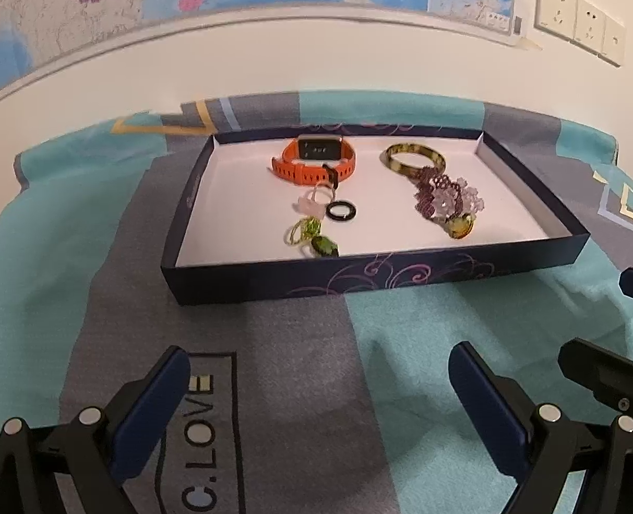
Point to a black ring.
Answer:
[341, 212]

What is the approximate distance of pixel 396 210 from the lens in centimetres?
24.6

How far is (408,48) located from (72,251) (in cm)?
42.5

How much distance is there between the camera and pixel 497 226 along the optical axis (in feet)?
0.769

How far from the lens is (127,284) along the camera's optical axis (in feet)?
0.623

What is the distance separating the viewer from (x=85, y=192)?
0.924 ft

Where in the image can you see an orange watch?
(314, 165)

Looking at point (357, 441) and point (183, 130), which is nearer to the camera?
point (357, 441)

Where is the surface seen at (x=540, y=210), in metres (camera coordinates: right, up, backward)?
(0.204, 0.043, -0.240)

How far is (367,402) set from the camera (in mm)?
140

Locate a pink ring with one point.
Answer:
[311,201]

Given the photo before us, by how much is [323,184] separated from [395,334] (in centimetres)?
14.6

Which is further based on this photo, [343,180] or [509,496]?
[343,180]

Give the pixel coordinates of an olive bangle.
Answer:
(417, 159)

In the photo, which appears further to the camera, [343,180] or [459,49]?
[459,49]

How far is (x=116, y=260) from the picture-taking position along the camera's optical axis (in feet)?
0.672

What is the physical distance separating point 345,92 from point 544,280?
0.304 metres

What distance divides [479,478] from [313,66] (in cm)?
41.0

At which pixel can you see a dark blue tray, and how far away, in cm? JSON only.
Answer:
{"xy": [369, 279], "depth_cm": 18.0}

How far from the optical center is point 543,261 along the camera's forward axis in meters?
0.192

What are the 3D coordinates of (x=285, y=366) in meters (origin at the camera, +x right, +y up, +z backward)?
(-0.015, -0.055, -0.154)

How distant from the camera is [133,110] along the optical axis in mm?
334
